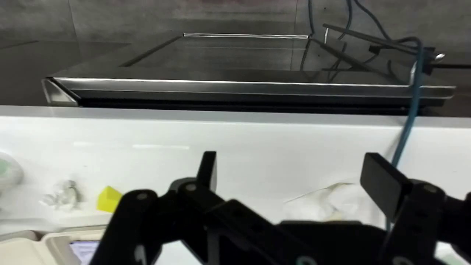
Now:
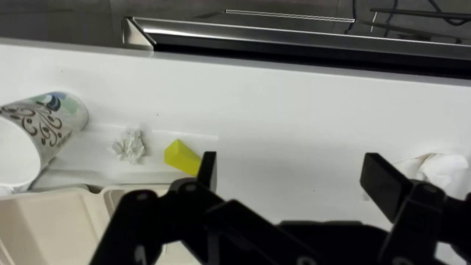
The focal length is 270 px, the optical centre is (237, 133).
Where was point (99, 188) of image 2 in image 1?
[44, 233]
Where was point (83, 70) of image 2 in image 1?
[9, 133]
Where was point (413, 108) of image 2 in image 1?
[313, 145]
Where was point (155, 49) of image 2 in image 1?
[79, 104]
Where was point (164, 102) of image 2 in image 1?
[88, 155]
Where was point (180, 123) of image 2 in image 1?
[107, 172]
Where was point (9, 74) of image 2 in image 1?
out of view
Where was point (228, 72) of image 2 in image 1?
[141, 126]
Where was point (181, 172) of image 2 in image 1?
hidden
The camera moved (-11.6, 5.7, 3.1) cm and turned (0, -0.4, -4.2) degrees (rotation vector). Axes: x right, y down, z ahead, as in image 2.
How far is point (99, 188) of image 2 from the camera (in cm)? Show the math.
Match in image 1: (44, 233)
Lens distortion: small
Corrected for the turn = (44, 233) rotated by (0, 0.4, 4.2) degrees = (40, 218)
Shift in x = 40 - 99 = -59 px
Pixels from centre = 40 - 237 = -197 px
Depth = (focal length * move right - pixels from centre * move ahead) / shift = (270 * (-11.6) - (-197) * 3.1) / (-59) = (-3132 - (-610.7)) / (-59) = -2521.3 / (-59) = 42.7 cm
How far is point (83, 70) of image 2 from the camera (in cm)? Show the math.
Match in image 1: (9, 133)
Lens distortion: small
Corrected for the turn = (9, 133) rotated by (0, 0.4, 4.2) degrees = (13, 116)
Shift in x = 13 - 83 = -70 px
Pixels from centre = 13 - 237 = -224 px
Depth = (focal length * move right - pixels from centre * move ahead) / shift = (270 * (-11.6) - (-224) * 3.1) / (-70) = (-3132 - (-694.4)) / (-70) = -2437.6 / (-70) = 34.8 cm
